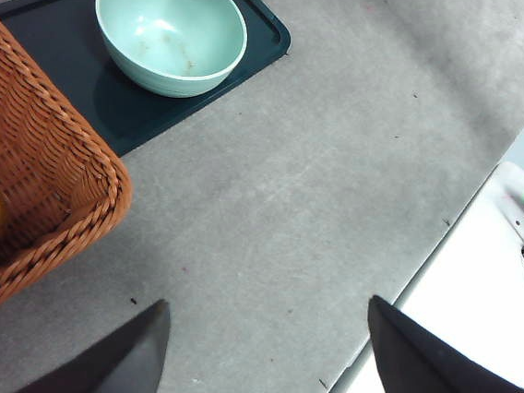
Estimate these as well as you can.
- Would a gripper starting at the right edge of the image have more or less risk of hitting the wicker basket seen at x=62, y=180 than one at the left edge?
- less
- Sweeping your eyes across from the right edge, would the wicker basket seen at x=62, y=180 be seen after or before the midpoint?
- after
